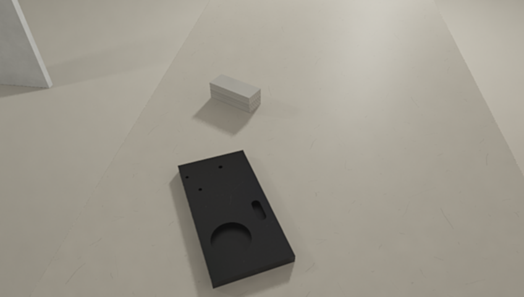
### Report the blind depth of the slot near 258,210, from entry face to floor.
about 0.8 centimetres

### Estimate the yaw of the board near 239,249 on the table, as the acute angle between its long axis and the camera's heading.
about 20 degrees

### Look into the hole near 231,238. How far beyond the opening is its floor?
about 0.8 centimetres

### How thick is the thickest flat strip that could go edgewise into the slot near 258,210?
about 1.1 centimetres

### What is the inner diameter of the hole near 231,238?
about 4.6 centimetres

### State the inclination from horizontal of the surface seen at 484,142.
about 0 degrees

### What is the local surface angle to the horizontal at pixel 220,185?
about 0 degrees

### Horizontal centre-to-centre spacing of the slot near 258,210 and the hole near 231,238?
about 5.1 centimetres

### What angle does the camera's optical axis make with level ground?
about 42 degrees

